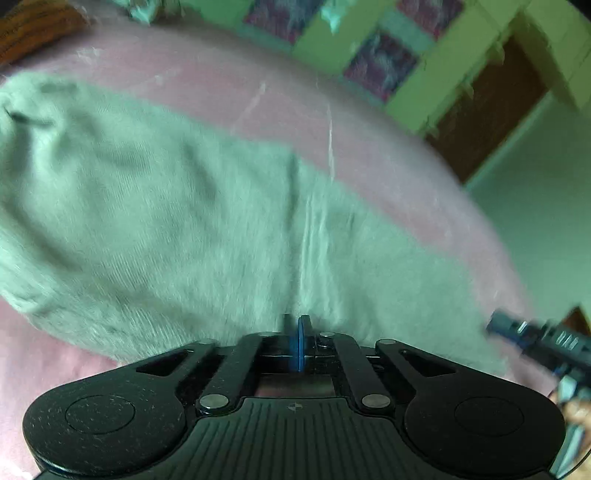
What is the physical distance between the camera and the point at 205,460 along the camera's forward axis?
1.62 inches

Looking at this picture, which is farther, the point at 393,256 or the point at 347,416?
the point at 393,256

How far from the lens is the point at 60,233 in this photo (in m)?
0.115

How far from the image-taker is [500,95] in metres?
1.900

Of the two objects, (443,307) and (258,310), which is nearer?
(258,310)

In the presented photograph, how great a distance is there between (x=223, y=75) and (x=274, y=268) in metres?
0.450

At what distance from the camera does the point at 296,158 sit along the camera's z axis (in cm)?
31.0

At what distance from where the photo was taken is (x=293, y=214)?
24.0 centimetres

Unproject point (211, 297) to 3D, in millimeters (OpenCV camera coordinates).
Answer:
(-46, 24, 150)

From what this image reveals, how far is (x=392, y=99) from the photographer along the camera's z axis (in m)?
1.758

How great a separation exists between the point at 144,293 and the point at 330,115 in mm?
584

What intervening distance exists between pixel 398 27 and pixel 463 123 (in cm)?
140.3

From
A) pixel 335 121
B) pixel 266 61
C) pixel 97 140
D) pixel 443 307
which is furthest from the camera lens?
pixel 266 61

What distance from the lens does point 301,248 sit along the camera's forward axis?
0.219 meters

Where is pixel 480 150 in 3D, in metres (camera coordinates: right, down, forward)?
(2.112, -1.178, 2.445)

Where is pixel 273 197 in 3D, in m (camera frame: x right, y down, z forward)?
(-0.018, -0.050, 0.241)

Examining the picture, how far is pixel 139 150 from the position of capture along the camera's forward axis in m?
0.177

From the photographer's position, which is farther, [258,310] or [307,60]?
[307,60]

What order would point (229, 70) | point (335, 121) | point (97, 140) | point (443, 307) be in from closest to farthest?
point (97, 140) → point (443, 307) → point (229, 70) → point (335, 121)

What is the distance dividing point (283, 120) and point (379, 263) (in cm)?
29.3

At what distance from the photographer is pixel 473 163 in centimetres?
258.3

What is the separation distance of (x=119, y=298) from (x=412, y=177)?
64.1 cm

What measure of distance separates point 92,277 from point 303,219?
176 mm
